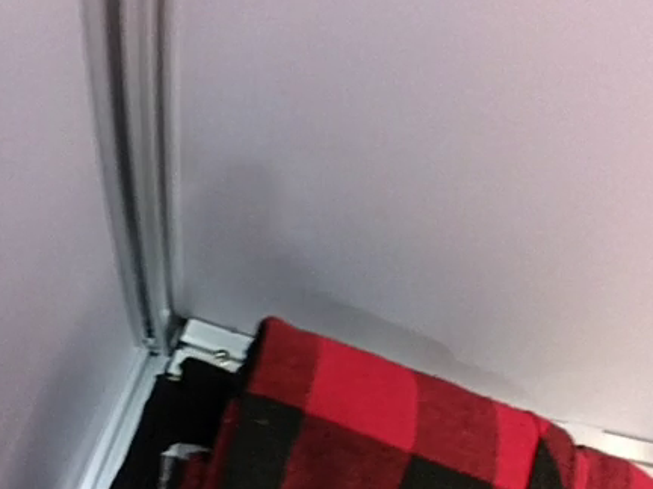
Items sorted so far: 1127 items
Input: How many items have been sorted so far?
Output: So far, 1127 items have been sorted.
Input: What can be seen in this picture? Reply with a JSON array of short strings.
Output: ["red and black checked fabric", "pale wall panels", "metal corner post", "metal rail along the bottom of the panels", "dark material in the corner"]
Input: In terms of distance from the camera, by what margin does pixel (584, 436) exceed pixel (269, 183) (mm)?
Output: 115 mm
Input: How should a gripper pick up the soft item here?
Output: Pinch a raised fold of the cloth and lift slowly so it doesn't snag on the metal frame.
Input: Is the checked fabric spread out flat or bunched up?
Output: The part in view looks bunched or folded over rather than spread out flat.
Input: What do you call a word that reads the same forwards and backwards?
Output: A word that reads the same in both directions is called a palindrome.
